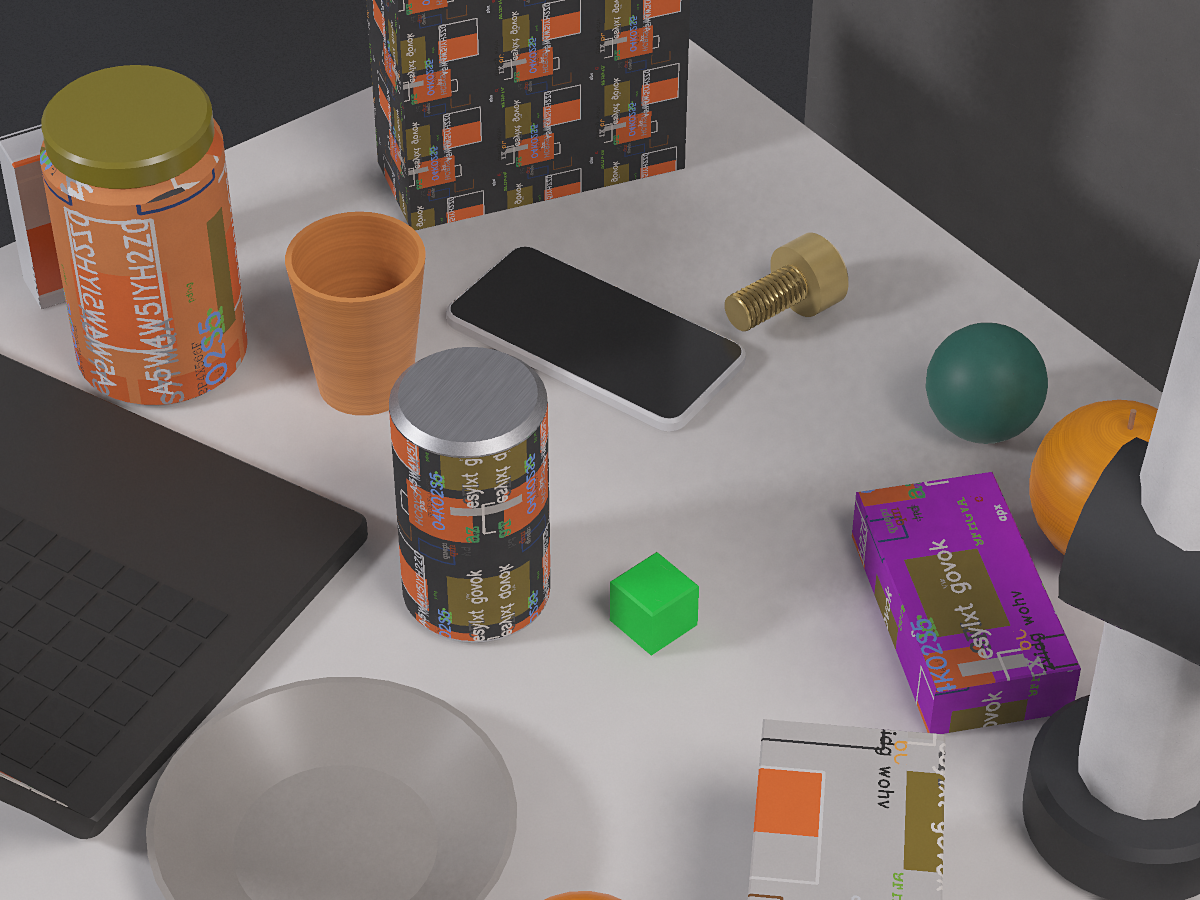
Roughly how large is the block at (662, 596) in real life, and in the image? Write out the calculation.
Actual span ≈ 3.9 cm
Edges: (618, 626), (689, 579)
Apparent span = √((689 - 618)² + (626 - 579)²) = 85 px
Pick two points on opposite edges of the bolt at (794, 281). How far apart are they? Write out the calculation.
Actual span ≈ 6.4 cm
Edges: (728, 318), (841, 256)
Apparent span = √((841 - 728)² + (318 - 256)²) = 129 px
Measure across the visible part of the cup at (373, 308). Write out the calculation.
Actual span ≈ 5.8 cm
Edges: (302, 328), (421, 296)
Apparent span = √((421 - 302)² + (328 - 296)²) = 123 px
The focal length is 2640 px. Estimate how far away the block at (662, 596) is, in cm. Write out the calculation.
Depth = focal length × actual span / apparent span = 2640 × 3.9 / 85 = 121.1 cm
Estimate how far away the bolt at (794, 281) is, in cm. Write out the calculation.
Depth = focal length × actual span / apparent span = 2640 × 6.4 / 129 = 131.0 cm
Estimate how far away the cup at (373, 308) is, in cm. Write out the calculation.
Depth = focal length × actual span / apparent span = 2640 × 5.8 / 123 = 124.5 cm
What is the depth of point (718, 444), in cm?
124.9
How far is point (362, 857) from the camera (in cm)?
107.1
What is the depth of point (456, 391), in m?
1.096
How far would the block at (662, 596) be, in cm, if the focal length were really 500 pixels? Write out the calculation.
Depth = focal length × actual span / apparent span = 500 × 3.9 / 85 = 22.9 cm
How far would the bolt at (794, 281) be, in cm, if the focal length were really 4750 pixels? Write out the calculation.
Depth = focal length × actual span / apparent span = 4750 × 6.4 / 129 = 235.7 cm
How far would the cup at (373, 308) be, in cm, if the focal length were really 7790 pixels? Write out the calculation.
Depth = focal length × actual span / apparent span = 7790 × 5.8 / 123 = 367.3 cm
